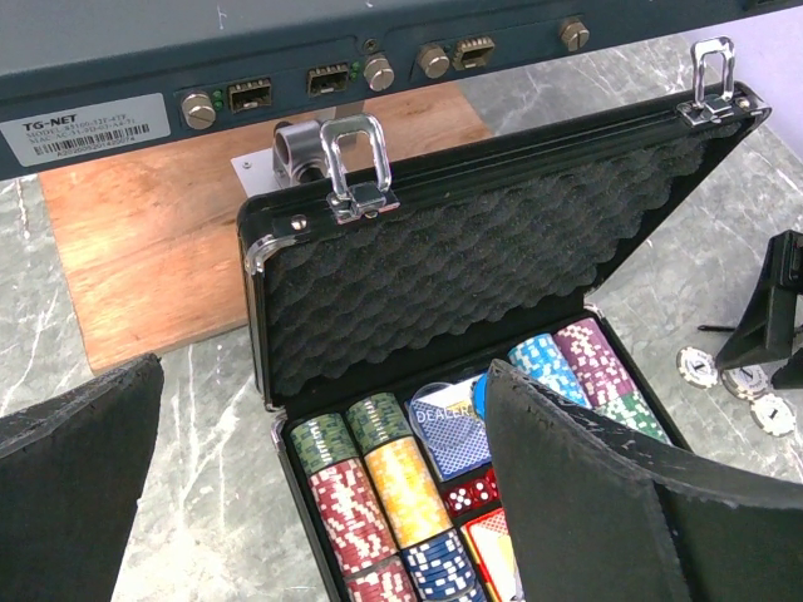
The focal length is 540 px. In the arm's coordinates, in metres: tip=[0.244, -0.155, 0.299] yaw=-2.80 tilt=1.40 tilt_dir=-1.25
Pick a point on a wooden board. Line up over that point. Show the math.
Wooden board: at (144, 203)
Spot straight below the gripper: (285, 517)
Gap right in the image ≈ -0.145 m
Gap up in the image ≈ 0.264 m
Image right, in the arm's axes = (cos(yaw), sin(yaw)) = (cos(-2.80), sin(-2.80)) = (-0.942, -0.335)
Image up, in the arm's axes = (-sin(yaw), cos(yaw)) = (0.335, -0.942)
Move = gap right × image right + gap up × image up = -0.145 × (-0.942, -0.335) + 0.264 × (0.335, -0.942) = (0.225, -0.200) m
Goal = tip + move = (0.244, -0.155) + (0.225, -0.200) = (0.469, -0.355) m
Length of the move = √(0.225² + (-0.200)²) = 0.301 m
Lined up before moving (within 0.02 m)? 0.301 ≥ 0.02, so no
